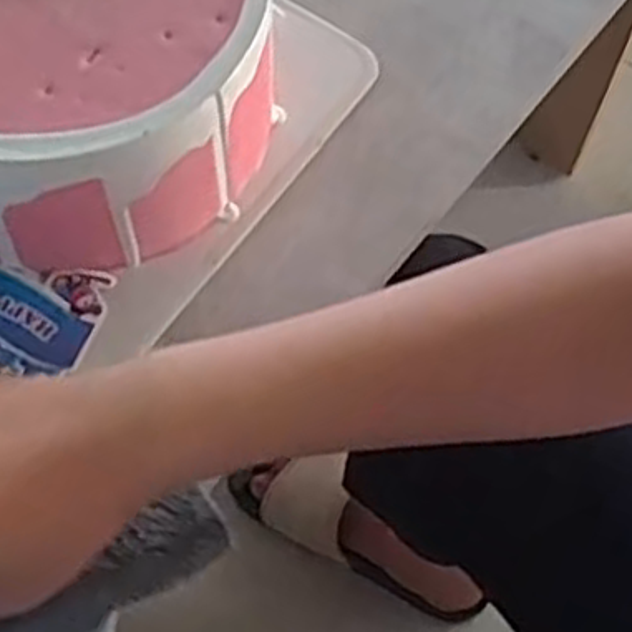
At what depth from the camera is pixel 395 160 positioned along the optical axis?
504mm

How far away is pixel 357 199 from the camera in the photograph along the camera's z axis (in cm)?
49.6

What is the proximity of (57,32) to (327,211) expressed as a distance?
14.0 centimetres

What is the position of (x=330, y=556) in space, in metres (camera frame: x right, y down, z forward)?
(0.013, 0.199, 0.888)

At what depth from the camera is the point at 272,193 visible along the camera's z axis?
49.1cm

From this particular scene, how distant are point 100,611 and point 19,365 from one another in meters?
0.11

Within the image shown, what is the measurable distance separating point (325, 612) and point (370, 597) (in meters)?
0.04

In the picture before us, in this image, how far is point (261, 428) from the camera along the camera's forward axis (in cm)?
35.4

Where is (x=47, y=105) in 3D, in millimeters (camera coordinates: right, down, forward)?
(-96, -76, 404)

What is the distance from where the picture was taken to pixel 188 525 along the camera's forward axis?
39.2 cm

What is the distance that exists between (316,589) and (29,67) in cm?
57.4

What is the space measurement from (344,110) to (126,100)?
134 millimetres

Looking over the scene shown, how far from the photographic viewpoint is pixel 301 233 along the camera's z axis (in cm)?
49.1

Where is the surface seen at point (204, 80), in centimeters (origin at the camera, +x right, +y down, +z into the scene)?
(-4.0, -8.7, 40.6)

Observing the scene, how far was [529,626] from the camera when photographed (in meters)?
0.52

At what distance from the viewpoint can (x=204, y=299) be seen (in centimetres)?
47.1

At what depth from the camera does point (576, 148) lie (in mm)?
1066
